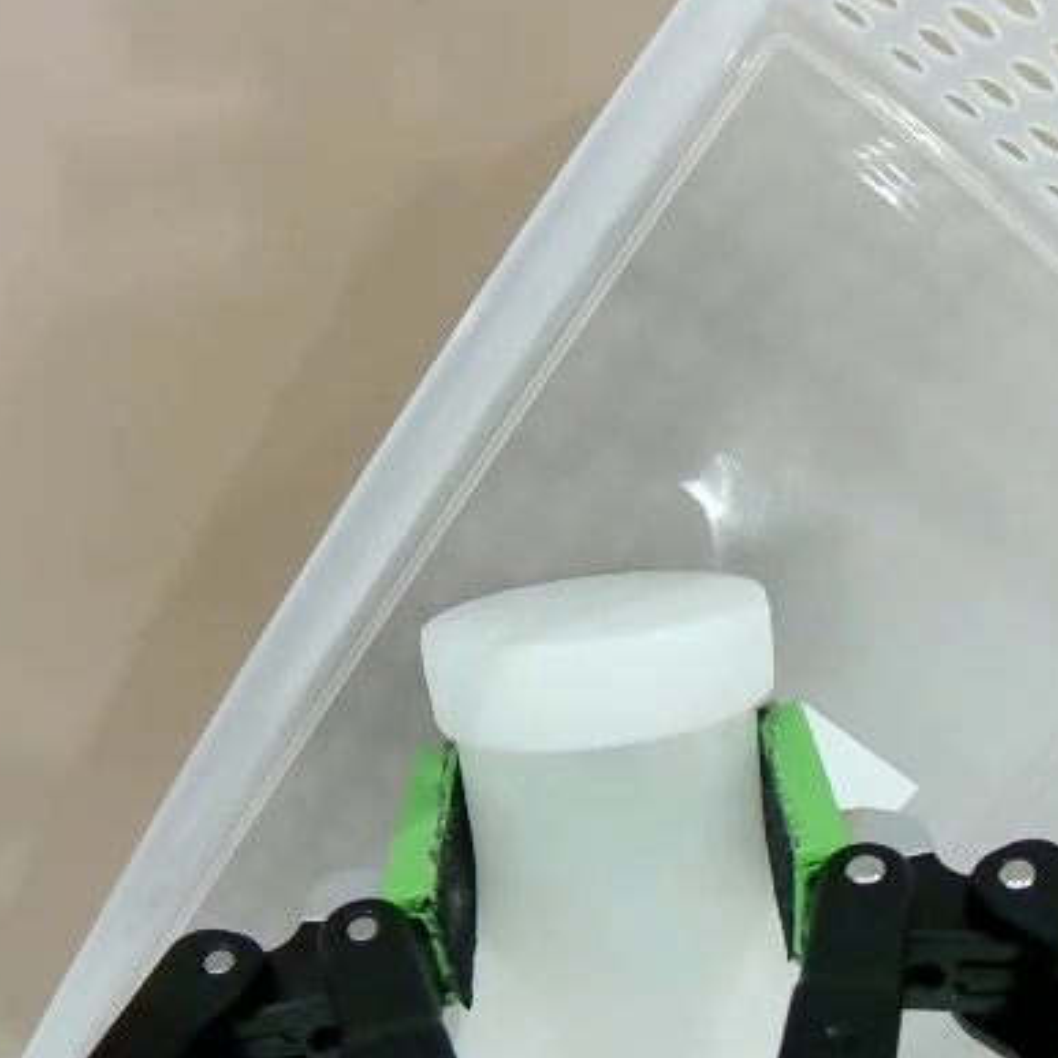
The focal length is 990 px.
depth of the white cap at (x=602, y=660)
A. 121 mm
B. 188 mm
A
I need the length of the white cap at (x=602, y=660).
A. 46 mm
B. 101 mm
A
